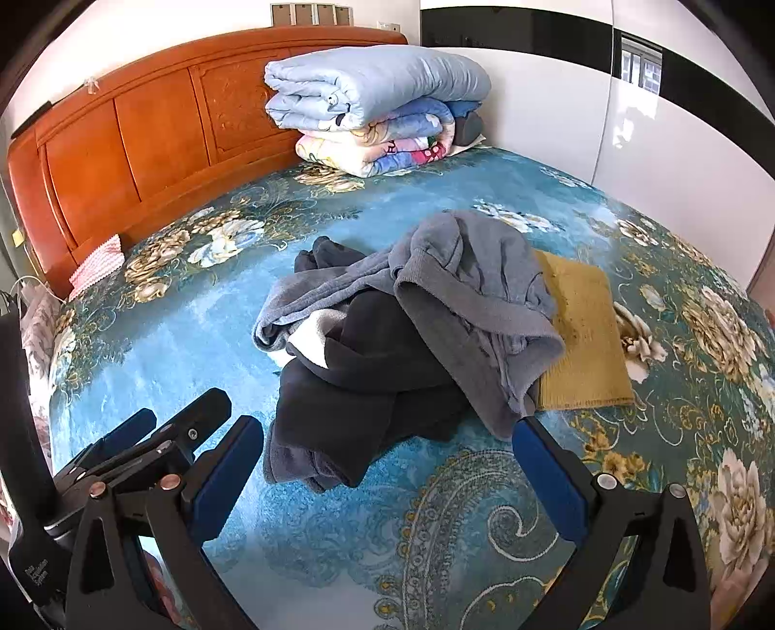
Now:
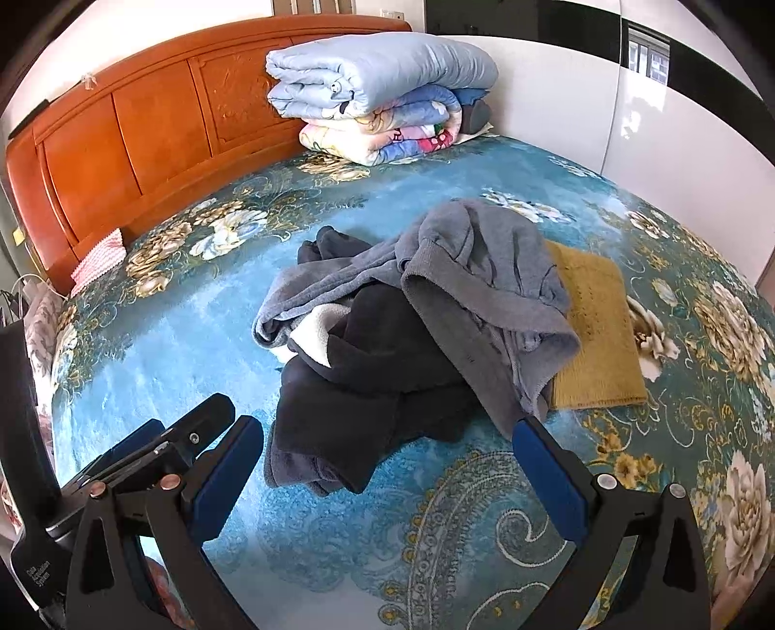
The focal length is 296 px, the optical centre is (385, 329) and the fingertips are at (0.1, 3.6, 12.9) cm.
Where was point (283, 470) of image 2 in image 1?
[281, 466]
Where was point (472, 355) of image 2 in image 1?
[462, 360]
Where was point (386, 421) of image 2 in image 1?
[382, 422]
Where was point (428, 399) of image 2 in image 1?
[423, 403]
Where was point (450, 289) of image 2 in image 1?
[440, 295]
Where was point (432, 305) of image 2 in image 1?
[423, 311]
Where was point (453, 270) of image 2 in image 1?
[442, 277]
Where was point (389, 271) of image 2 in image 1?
[382, 279]
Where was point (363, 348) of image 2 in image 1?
[359, 351]
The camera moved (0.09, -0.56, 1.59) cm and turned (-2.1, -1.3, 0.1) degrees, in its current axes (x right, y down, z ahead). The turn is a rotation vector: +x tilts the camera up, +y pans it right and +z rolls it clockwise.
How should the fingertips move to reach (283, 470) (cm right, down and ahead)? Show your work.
Same point in image 1: (281, 466)
Lens distortion: significant, but it mostly cancels in the depth
With the camera's turn undone = (281, 466) rotated by (2.1, 1.3, -0.1) degrees = (290, 452)
Shift in y = 452 - 470 = -18 px
Pixels from centre = 452 - 329 = 123 px
Depth = (focal length * move down - pixels from centre * move ahead) / shift = (296 * (-0.56) - 123 * 1.59) / (-18) = (-165.76 - 195.57) / (-18) = -361.33 / (-18) = 20.1 cm
Right of the camera ~ -8.0 cm
Down from the camera ~ 10.9 cm
From the fingertips = (right, down, depth) - fingertips = (-8.0, 10.9, 20.1) - (0.1, 3.6, 12.9) = (-8.1, 7.3, 7.2) cm
If I closed now, would that point be between the fingertips? no
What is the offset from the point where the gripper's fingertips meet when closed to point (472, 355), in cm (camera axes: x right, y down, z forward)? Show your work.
Same point in image 1: (462, 360)
Lens distortion: small
With the camera's turn undone = (462, 360) rotated by (2.1, 1.3, -0.1) degrees = (469, 349)
Shift in y = 349 - 355 = -6 px, too small to triangulate
Depth ~ 22.7 cm
Right of the camera = (x - centre x) * depth / focal length = (472 - 385) * 22.7 / 296 = 6.7 cm
Down from the camera = (y - centre y) * depth / focal length = (355 - 329) * 22.7 / 296 = 2.0 cm
From the fingertips = (right, down, depth) - fingertips = (6.7, 2.0, 22.7) - (0.1, 3.6, 12.9) = (6.6, -1.6, 9.8) cm
If I closed now, would that point be between the fingertips? no
